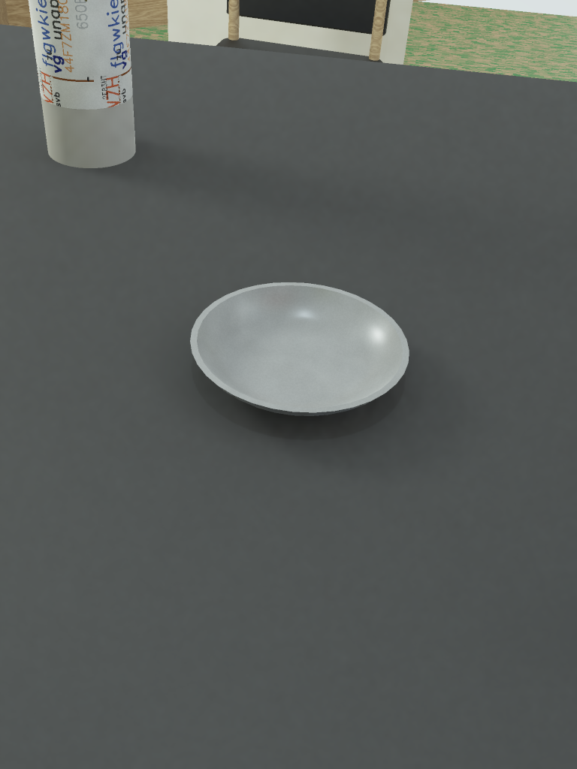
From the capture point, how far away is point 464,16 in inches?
166.85

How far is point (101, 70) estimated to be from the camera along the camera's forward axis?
50.1 cm

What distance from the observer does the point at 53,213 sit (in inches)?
19.12

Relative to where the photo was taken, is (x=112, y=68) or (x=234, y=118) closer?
(x=112, y=68)

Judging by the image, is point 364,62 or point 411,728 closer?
point 411,728

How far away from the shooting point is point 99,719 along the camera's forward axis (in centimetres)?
24.2

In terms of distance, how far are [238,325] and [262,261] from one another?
0.256ft

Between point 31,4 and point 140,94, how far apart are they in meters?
0.169

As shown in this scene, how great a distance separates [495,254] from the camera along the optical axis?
0.483m

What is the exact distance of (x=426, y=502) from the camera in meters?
0.320

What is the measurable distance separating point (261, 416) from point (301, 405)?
0.018 meters

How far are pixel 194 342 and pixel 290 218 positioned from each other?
0.553 feet

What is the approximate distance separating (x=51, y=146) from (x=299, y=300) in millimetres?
243

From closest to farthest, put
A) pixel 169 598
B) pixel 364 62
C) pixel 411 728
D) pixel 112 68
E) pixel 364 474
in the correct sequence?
1. pixel 411 728
2. pixel 169 598
3. pixel 364 474
4. pixel 112 68
5. pixel 364 62

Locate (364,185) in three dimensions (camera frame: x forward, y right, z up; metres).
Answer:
(0.546, 0.052, 0.136)

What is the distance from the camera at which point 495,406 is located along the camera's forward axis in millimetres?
370

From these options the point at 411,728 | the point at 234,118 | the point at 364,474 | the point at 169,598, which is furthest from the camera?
the point at 234,118

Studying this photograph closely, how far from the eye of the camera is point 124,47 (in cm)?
50.8

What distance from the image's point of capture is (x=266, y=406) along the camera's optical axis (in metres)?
0.331

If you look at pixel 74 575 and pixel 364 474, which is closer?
pixel 74 575

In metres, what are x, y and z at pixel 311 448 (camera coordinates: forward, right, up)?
(0.340, 0.010, -0.027)

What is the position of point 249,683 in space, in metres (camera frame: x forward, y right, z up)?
(0.254, -0.012, -0.095)

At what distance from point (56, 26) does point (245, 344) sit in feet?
0.813
